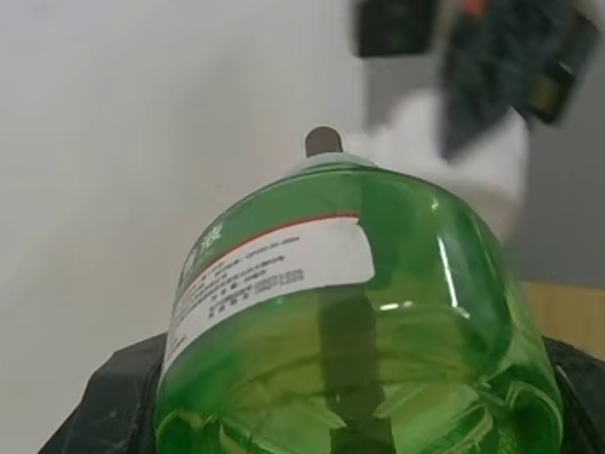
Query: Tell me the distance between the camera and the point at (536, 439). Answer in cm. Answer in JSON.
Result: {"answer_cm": 6.8}
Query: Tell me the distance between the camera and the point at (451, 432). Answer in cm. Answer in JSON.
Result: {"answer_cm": 6.8}
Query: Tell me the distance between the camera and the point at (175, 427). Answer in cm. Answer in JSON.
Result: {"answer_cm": 6.6}
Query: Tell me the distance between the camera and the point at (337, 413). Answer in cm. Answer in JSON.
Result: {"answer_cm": 6.7}
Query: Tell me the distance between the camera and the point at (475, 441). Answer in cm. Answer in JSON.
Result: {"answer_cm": 6.9}
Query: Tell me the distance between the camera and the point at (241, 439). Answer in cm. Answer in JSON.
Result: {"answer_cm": 6.8}
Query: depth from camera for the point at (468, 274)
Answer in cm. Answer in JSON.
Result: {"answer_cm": 6.8}
